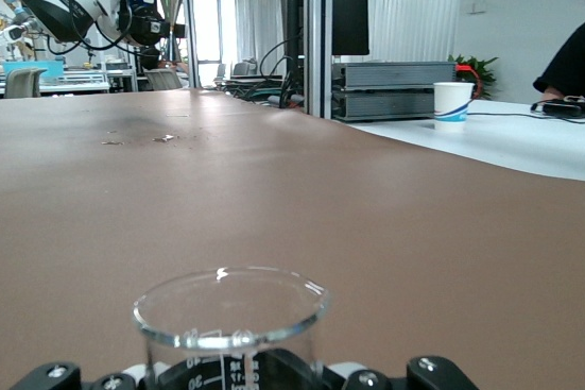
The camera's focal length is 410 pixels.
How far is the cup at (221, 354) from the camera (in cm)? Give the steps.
Real size ≈ 4.3 cm
Edge pixels: (147, 354), (315, 354)
Size in pixels = 315 − 147 = 168 px
Distance from the camera = focal length × real size ÷ size in pixels = 410 × 4.3 ÷ 168 = 10.5 cm
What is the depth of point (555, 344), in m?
0.18
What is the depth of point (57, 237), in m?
0.30
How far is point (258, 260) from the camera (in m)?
0.26
